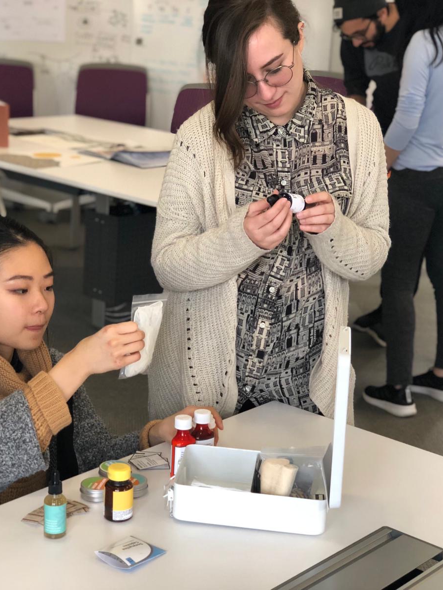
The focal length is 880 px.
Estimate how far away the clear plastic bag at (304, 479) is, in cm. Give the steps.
Edge pixels: (253, 473), (328, 473)
Physical size ≈ 12.1 cm
Size in pixels = 328 − 253 = 75 px
Distance = focal length × physical size / size in pixels = 880 × 12.1 / 75 = 142.0 cm
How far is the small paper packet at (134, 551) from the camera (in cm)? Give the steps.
Edge pixels: (95, 553), (165, 551)
Physical size ≈ 9.8 cm
Size in pixels = √((165 − 95)² + (553 − 551)²) = 70 px
Distance = focal length × physical size / size in pixels = 880 × 9.8 / 70 = 123.2 cm
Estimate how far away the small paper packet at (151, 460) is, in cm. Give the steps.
Edge pixels: (127, 461), (168, 460)
Physical size ≈ 7.0 cm
Size in pixels = √((168 − 127)² + (461 − 460)²) = 41 px
Distance = focal length × physical size / size in pixels = 880 × 7.0 / 41 = 150.2 cm
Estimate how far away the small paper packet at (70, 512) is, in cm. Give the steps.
Edge pixels: (22, 521), (85, 504)
Physical size ≈ 9.9 cm
Size in pixels = √((85 − 22)² + (521 − 504)²) = 65 px
Distance = focal length × physical size / size in pixels = 880 × 9.9 / 65 = 134.0 cm
